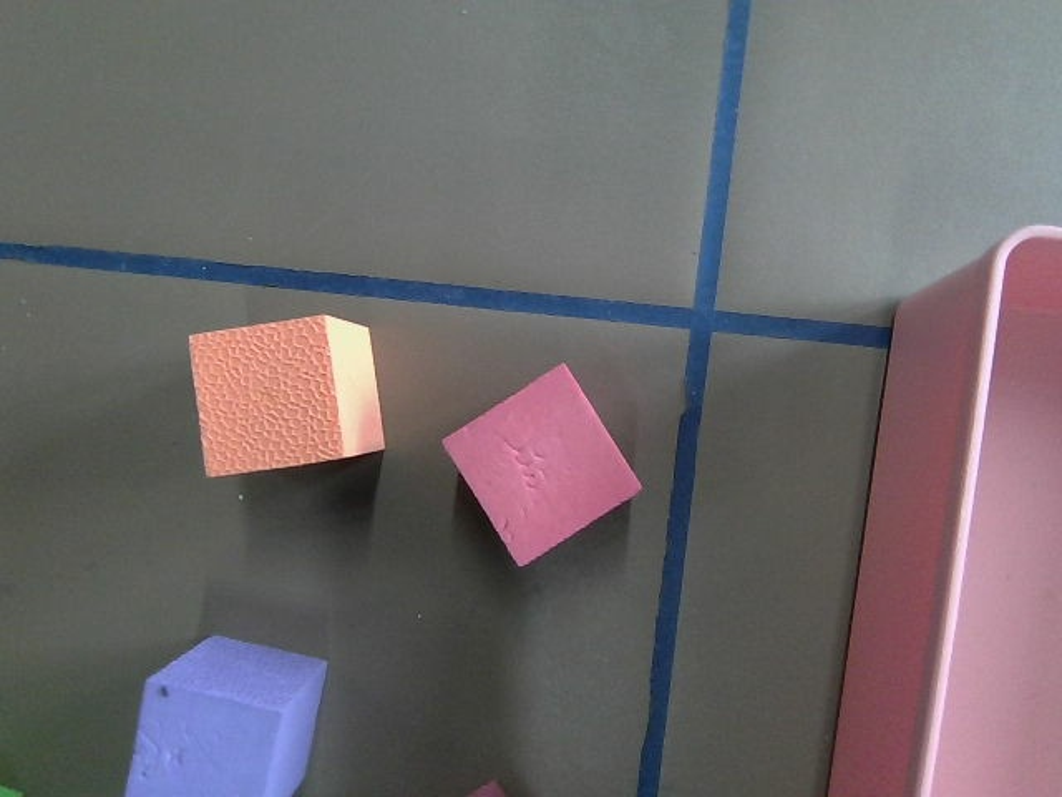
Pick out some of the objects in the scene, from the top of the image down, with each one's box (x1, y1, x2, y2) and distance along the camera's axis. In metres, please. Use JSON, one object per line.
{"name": "pink plastic bin", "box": [830, 227, 1062, 797], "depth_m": 0.357}
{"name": "pink cube", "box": [189, 315, 385, 477], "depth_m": 0.315}
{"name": "pink cube", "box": [443, 365, 641, 566], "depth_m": 0.312}
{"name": "purple cube", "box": [126, 636, 327, 797], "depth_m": 0.320}

